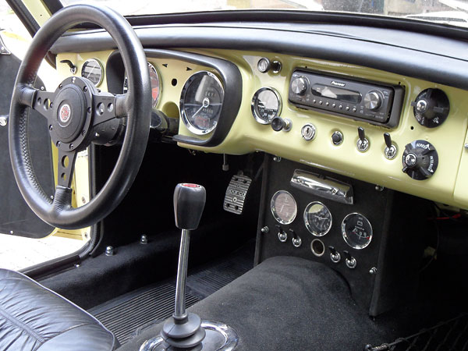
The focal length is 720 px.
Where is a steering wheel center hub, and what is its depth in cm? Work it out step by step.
Pixel: (71, 112)
Endpoints: (65, 149), (77, 77)
Span in the image = √((77 - 65)² + (149 - 77)²) = 73 px
Physical span ≈ 12.0 cm
Depth = focal length · physical span / span in the image = 720 · 12.0 / 73 = 118.4 cm
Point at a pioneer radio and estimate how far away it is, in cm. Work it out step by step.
Pixel: (347, 97)
Endpoints: (289, 86), (401, 108)
Span in the image = √((401 - 289)² + (108 - 86)²) = 114 px
Physical span ≈ 17.8 cm
Depth = focal length · physical span / span in the image = 720 · 17.8 / 114 = 112.4 cm
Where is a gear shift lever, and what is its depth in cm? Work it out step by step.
Pixel: (186, 222)
Endpoints: (182, 347), (188, 183)
Span in the image = √((188 - 182)² + (347 - 183)²) = 164 px
Physical span ≈ 24.7 cm
Depth = focal length · physical span / span in the image = 720 · 24.7 / 164 = 108.4 cm
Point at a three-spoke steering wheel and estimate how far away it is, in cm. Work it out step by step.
Pixel: (80, 120)
Endpoints: (63, 228), (97, 8)
Span in the image = √((97 - 63)² + (228 - 8)²) = 223 px
Physical span ≈ 36.3 cm
Depth = focal length · physical span / span in the image = 720 · 36.3 / 223 = 117.2 cm
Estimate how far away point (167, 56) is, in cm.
132.8
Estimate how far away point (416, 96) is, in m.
1.06
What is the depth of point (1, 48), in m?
1.59
